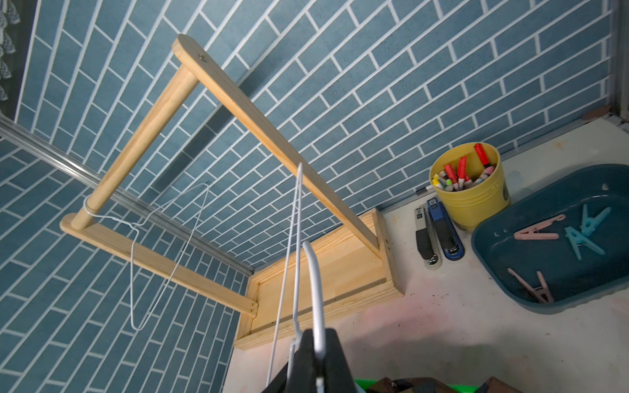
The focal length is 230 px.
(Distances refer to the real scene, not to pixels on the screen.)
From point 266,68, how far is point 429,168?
47.8 centimetres

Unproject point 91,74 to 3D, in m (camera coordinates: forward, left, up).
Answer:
(0.537, 0.506, 0.256)

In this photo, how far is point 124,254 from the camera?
59.1 cm

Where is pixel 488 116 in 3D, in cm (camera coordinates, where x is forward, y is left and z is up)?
(52.7, -39.2, 16.6)

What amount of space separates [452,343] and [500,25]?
541mm

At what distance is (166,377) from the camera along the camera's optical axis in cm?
67.6

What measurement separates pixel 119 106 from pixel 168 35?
0.783 ft

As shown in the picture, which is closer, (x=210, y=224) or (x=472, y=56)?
(x=472, y=56)

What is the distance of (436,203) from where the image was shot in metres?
0.565

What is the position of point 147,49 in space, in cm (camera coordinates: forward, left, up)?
(49.4, 34.6, 28.4)

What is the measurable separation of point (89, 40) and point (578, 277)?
3.227 ft

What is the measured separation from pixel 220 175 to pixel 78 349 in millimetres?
539

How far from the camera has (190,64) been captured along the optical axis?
0.308 meters

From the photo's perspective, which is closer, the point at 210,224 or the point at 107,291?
the point at 107,291

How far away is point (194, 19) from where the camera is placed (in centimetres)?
45.8

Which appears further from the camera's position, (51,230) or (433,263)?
(51,230)

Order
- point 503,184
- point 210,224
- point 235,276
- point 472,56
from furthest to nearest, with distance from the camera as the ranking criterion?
point 235,276, point 210,224, point 472,56, point 503,184

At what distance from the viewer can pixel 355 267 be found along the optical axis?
656mm

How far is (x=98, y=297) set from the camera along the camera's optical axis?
25.09 inches

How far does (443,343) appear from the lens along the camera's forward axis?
0.423 m

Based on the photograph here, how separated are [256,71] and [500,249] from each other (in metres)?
0.610

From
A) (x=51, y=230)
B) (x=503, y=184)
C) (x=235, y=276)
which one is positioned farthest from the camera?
(x=235, y=276)

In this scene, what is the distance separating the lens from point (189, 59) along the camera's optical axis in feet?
1.003
